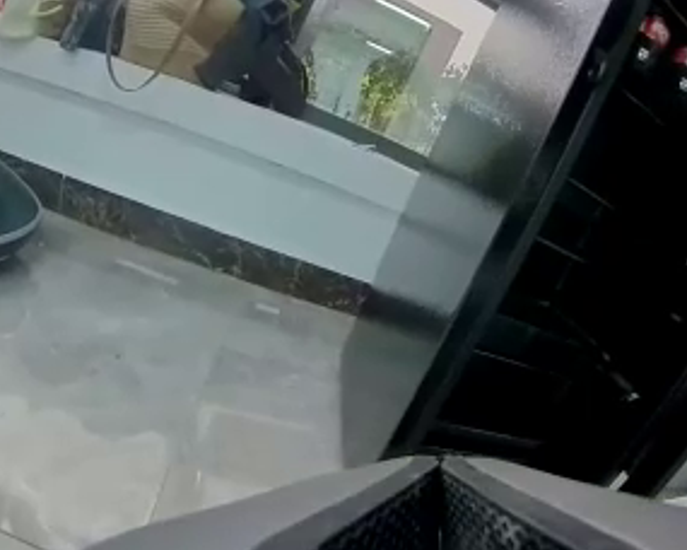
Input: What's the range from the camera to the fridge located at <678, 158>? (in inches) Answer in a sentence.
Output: The depth of the fridge located at <678, 158> is 15 in.
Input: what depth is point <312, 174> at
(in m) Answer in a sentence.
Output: Point <312, 174> sits 0.80 m from the camera.
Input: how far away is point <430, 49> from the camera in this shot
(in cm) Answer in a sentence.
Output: The depth of point <430, 49> is 95 cm.
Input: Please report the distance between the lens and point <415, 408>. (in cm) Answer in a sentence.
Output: From where the picture was taken, point <415, 408> is about 32 cm away.
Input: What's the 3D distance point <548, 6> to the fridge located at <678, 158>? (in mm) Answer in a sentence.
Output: The distance separating point <548, 6> and the fridge located at <678, 158> is roughly 317 mm.
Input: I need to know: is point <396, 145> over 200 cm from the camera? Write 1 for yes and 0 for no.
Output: 0
